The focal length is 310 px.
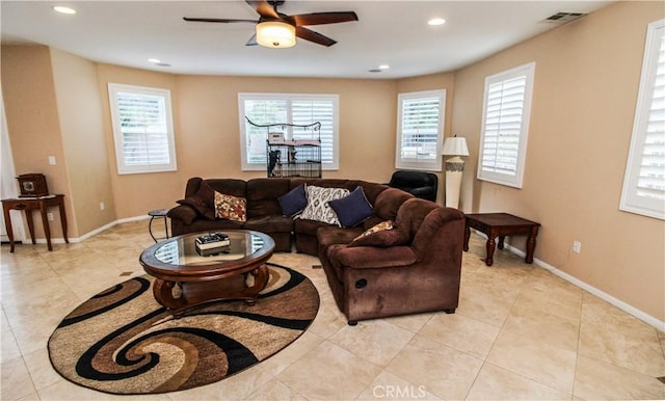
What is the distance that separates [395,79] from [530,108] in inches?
114

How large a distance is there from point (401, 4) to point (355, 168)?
378 cm

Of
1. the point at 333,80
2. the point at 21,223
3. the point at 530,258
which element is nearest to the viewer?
the point at 530,258

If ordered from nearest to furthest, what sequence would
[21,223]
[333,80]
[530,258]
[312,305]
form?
[312,305] < [530,258] < [21,223] < [333,80]

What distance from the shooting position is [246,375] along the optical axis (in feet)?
6.31

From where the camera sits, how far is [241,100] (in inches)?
230

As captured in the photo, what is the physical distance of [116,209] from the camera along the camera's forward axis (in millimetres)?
5383

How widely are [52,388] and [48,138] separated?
3.71m

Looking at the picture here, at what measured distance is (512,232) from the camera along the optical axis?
11.5ft

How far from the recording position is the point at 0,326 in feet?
8.02

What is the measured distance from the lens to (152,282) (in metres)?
3.19

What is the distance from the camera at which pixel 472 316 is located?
8.45 ft

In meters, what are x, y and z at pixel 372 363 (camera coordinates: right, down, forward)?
(0.26, 1.06, 2.03)

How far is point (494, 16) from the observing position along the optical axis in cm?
301

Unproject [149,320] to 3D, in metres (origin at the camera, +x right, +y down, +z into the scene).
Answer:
(-1.48, 0.97, 2.52)

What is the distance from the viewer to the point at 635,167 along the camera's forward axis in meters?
2.56

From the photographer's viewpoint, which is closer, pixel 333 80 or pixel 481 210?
pixel 481 210

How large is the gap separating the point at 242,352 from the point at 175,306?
2.70ft

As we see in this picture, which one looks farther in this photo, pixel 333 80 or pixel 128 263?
pixel 333 80

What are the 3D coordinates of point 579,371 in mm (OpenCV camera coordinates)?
(1546, 1071, 1961)

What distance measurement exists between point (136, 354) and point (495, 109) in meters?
4.73

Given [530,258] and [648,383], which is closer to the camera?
[648,383]

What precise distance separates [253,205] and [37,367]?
2.76 meters
